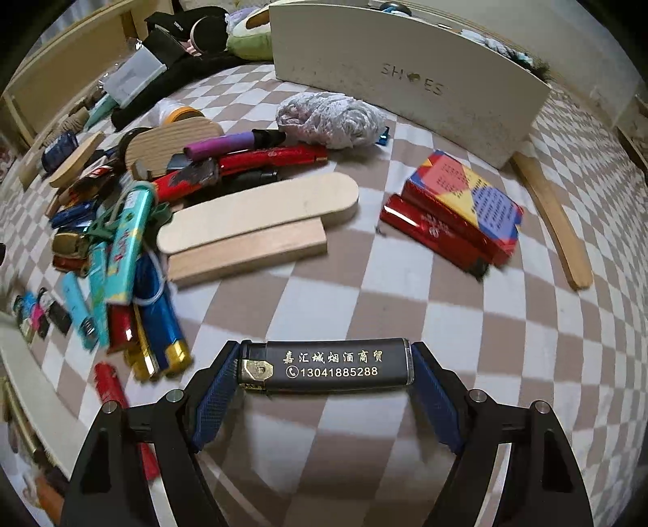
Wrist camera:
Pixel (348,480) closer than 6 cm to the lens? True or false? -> false
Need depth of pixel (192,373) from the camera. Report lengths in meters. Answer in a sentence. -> Measured from the camera, pixel (192,373) is 0.113 m away.
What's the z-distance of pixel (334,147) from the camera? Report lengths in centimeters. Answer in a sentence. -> The distance between the lens and pixel (334,147) is 17.0 cm.
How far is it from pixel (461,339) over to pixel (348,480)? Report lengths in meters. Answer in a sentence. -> Pixel (461,339) and pixel (348,480) are 0.096 m apart.
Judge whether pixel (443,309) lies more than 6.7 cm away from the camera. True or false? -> true
